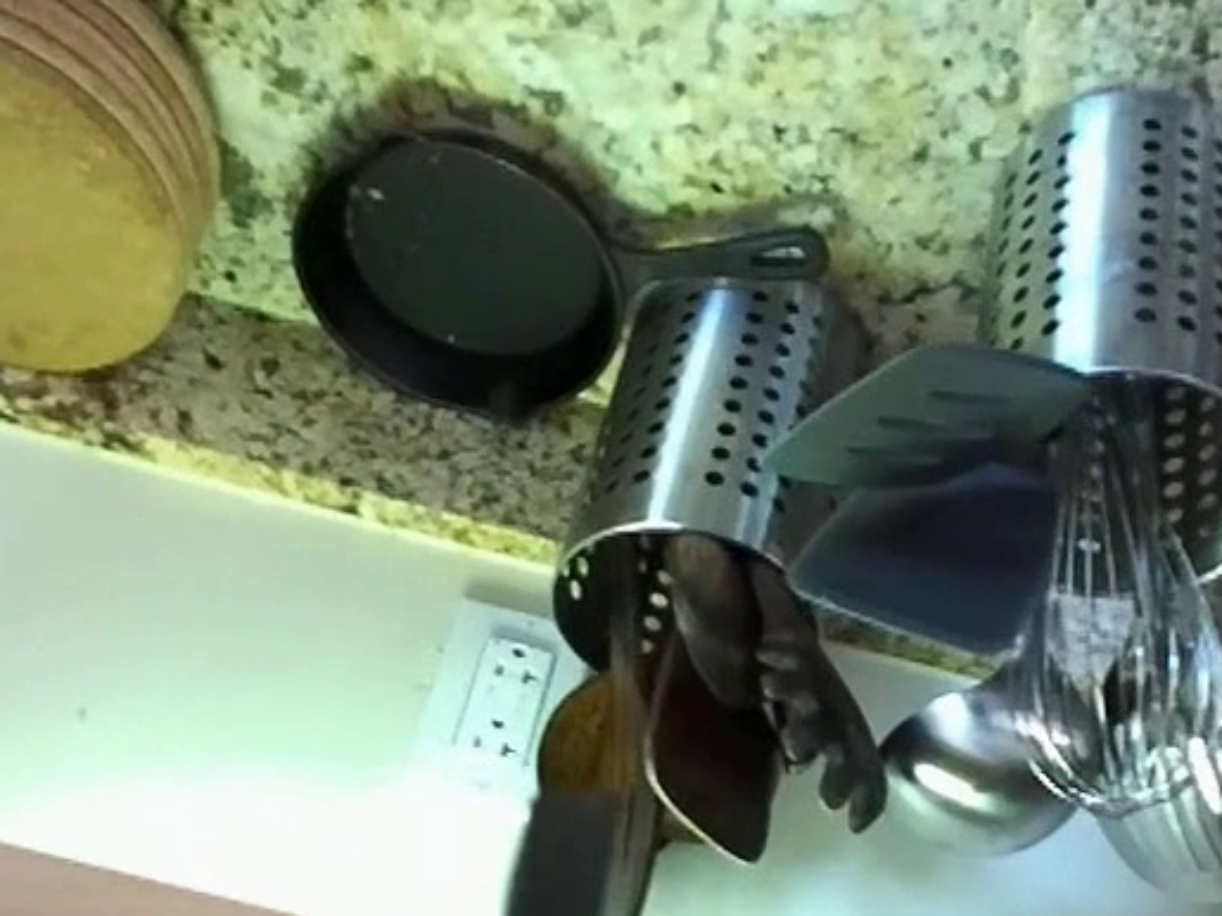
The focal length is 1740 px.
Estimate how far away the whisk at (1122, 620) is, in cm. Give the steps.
Real size ≈ 16.6 cm
Opposite edges: (1122, 395), (1122, 812)
Apparent size = 812 − 395 = 417 px
Depth = focal length × real size ÷ apparent size = 1740 × 16.6 ÷ 417 = 69.3 cm
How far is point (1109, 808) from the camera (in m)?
0.709
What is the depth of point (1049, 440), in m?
0.618
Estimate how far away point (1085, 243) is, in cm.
66.9
